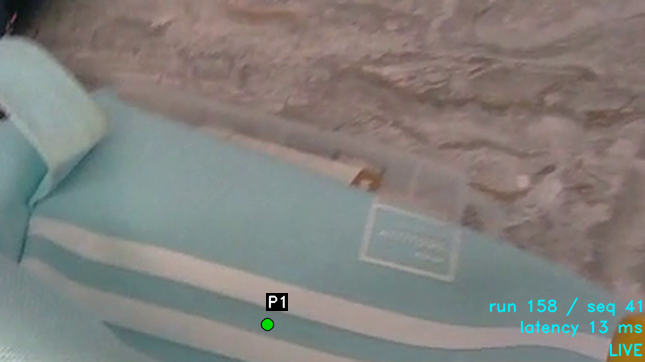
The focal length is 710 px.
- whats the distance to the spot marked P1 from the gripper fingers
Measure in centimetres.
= 7.1
